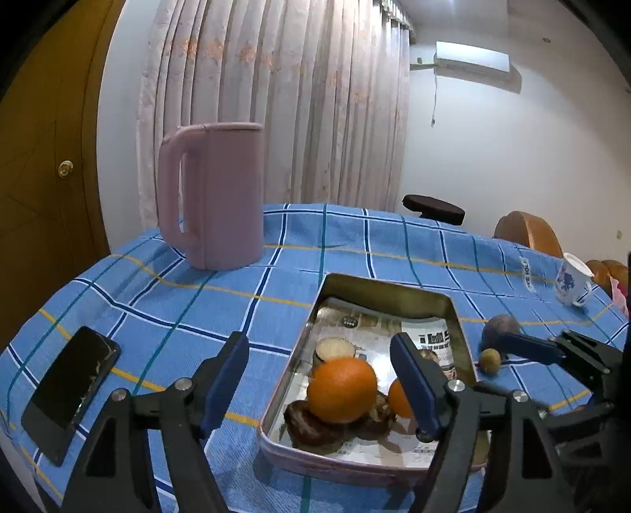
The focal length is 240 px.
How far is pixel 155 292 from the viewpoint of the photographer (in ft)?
0.877

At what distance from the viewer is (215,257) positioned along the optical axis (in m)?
0.332

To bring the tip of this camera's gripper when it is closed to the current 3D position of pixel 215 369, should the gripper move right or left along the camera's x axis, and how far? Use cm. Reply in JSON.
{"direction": "left", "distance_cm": 3.9}

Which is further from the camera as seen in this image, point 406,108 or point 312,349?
point 406,108

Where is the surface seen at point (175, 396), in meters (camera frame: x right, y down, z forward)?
(-0.048, 0.042, 0.063)

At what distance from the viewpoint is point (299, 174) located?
1306 mm

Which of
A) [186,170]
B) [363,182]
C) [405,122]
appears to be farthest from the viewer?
[405,122]

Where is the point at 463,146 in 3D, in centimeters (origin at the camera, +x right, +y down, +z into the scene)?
(153.7, -132.5, 196.3)

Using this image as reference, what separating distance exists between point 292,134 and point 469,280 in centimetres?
112.1

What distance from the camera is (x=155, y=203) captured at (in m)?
0.700

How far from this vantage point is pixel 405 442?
0.471 ft

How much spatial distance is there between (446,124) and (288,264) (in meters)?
2.631

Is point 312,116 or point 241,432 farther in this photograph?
point 312,116

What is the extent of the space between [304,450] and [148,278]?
29.3 centimetres

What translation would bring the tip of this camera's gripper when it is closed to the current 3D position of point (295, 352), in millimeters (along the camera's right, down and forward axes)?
(-16, 25, 42)

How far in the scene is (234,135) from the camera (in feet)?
0.877

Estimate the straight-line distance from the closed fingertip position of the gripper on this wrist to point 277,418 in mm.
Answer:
86

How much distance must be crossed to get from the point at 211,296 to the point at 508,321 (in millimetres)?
358

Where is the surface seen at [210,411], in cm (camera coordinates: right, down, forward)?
(-3.6, 4.7, 6.6)

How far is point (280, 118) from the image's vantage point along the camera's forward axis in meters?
1.050

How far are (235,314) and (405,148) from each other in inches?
106.43

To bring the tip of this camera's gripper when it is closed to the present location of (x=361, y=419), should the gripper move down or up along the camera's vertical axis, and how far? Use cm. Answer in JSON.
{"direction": "down", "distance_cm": 6.8}

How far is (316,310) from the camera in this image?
0.255 m

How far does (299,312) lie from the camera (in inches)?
10.85

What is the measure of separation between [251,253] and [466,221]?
2620mm

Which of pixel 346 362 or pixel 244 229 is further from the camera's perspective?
pixel 244 229

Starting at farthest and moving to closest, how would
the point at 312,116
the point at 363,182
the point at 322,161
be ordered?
1. the point at 363,182
2. the point at 322,161
3. the point at 312,116
